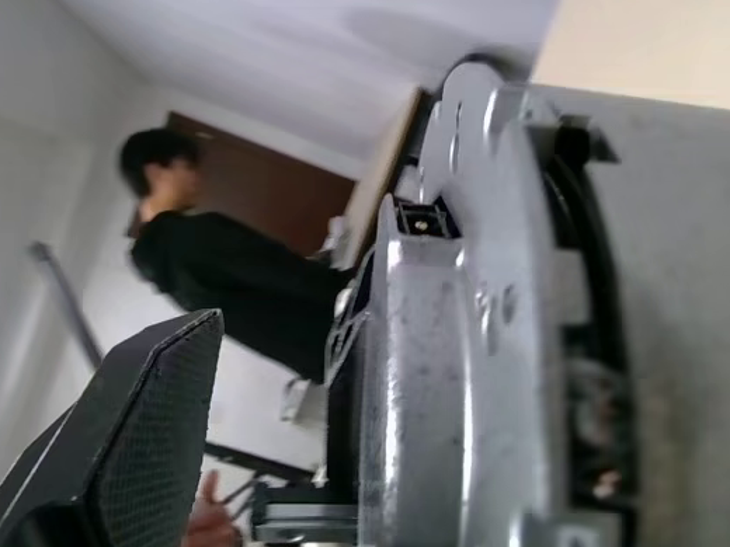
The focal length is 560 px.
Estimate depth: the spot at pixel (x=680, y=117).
Around 2.9 inches.
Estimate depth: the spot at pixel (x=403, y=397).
Around 2.5 inches.
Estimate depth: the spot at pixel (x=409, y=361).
Around 2.5 inches.
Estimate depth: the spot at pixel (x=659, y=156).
Around 2.5 inches.
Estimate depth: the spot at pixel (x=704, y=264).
Around 2.1 inches.
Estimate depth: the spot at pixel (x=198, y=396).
Around 3.5 inches.
